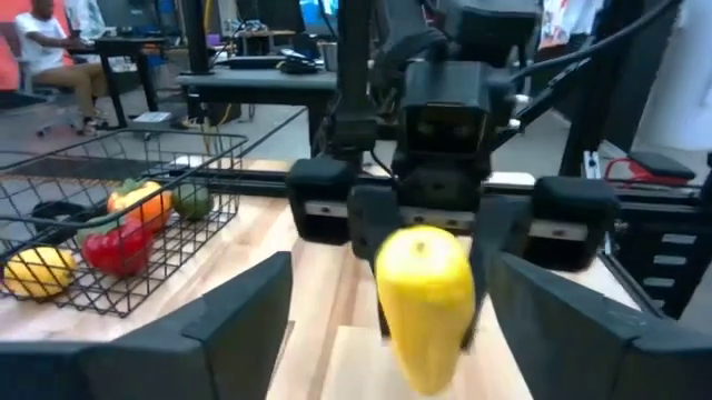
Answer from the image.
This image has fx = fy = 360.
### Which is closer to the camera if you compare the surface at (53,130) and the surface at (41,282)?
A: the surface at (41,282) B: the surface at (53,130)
A

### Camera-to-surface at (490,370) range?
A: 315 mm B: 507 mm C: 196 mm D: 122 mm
A

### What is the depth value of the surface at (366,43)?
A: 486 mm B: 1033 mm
A

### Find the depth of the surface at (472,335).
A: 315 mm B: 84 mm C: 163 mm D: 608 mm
C

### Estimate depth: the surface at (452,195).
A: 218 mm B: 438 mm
A

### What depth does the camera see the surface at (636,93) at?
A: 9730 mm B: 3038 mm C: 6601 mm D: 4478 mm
B

